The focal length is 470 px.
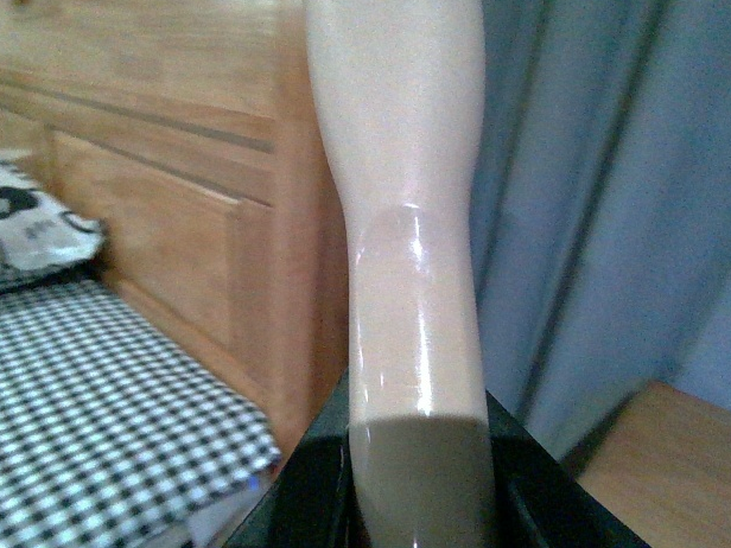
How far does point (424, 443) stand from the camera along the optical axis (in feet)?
0.222

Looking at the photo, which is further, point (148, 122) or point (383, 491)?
point (148, 122)

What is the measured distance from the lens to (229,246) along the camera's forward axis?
0.539 meters

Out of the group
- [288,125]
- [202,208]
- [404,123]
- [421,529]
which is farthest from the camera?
[202,208]

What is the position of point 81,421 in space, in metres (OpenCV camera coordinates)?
(-0.295, 0.154, 0.485)

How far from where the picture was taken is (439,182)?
85mm

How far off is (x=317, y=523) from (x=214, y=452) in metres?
0.464

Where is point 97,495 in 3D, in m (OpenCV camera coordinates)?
(-0.236, 0.195, 0.410)

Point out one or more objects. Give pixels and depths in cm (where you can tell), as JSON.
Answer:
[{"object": "wooden side table", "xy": [662, 476]}, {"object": "grey curtain", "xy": [603, 167]}, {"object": "pale pink brush handle", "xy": [401, 227], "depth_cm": 8.1}]

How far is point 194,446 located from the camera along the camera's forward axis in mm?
476

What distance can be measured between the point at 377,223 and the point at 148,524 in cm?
43.2

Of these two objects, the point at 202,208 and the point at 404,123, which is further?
the point at 202,208

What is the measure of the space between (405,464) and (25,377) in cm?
62.6

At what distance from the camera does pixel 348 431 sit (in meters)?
0.076

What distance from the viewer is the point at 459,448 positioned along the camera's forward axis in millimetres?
69

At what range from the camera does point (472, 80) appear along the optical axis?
0.095 m

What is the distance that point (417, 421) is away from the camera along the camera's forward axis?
0.069m
